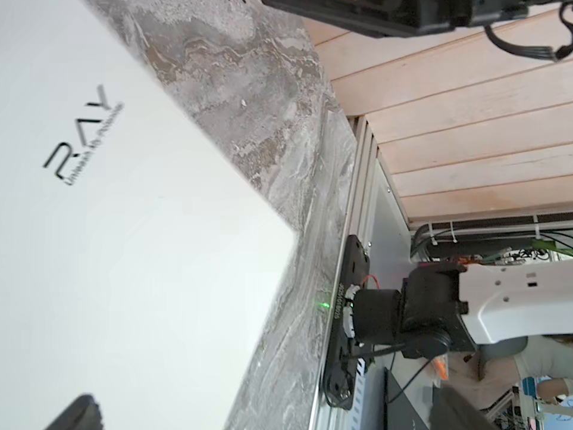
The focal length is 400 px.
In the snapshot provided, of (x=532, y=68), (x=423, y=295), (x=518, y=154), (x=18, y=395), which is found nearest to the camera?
(x=18, y=395)

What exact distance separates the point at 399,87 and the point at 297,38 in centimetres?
22.3

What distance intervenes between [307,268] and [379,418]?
273 millimetres

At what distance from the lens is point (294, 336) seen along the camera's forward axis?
0.418 m

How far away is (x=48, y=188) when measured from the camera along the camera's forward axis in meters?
0.174

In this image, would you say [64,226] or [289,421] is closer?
[64,226]

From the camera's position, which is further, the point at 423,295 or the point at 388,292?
the point at 388,292

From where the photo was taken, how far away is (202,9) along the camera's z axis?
0.331m

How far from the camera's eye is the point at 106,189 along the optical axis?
0.662 feet

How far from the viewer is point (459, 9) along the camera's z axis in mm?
189

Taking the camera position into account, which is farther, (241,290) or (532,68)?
(532,68)

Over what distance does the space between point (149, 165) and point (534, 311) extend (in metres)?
0.366

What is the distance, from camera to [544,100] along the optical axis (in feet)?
1.961

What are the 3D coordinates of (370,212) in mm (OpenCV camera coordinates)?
(132, -5, 647)

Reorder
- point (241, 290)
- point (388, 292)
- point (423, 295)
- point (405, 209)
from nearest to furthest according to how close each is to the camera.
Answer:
point (241, 290) < point (423, 295) < point (388, 292) < point (405, 209)

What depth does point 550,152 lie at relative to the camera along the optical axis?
26.11 inches

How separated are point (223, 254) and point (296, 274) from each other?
0.141 m

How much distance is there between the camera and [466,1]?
0.183 meters

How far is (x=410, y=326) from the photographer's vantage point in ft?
1.498

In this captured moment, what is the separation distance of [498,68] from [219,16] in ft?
1.412

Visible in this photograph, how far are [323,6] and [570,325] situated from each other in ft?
1.181

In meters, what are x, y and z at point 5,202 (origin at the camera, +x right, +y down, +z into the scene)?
(-0.113, -0.005, 0.155)

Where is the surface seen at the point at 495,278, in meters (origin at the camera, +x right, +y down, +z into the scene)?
(0.215, 0.059, 0.431)
